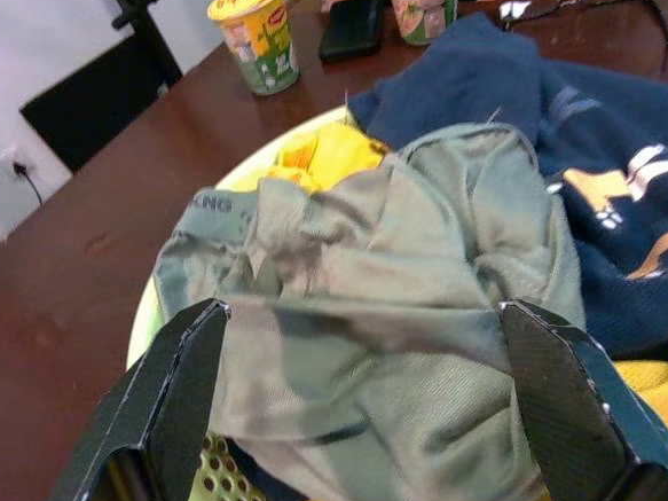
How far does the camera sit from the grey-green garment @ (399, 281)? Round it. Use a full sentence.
The grey-green garment @ (399, 281) lies at roughly 0.13 m from the camera.
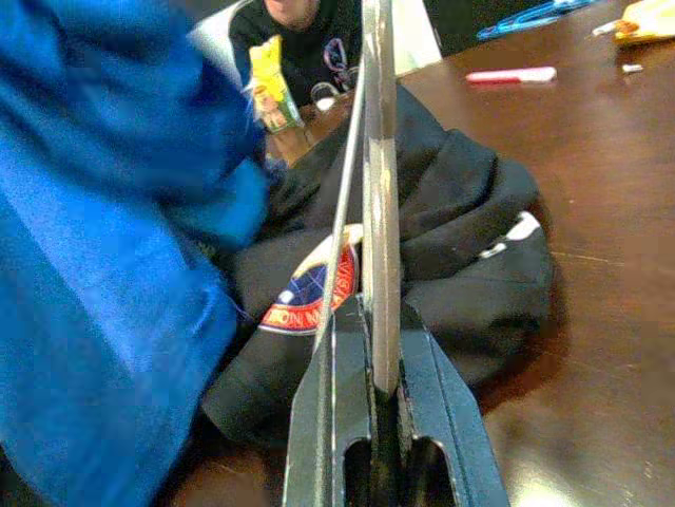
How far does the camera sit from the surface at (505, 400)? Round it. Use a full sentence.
The surface at (505, 400) lies at roughly 0.17 m from the camera.
